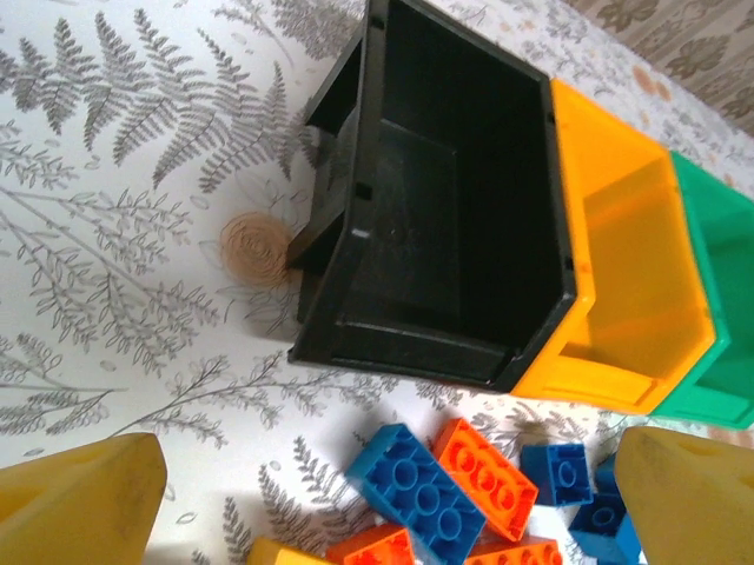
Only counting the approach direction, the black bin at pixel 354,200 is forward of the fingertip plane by 9 centimeters.
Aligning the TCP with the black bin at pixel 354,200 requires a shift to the left.
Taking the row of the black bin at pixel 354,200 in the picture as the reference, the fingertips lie below it.
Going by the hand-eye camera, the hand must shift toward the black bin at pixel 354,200 up.
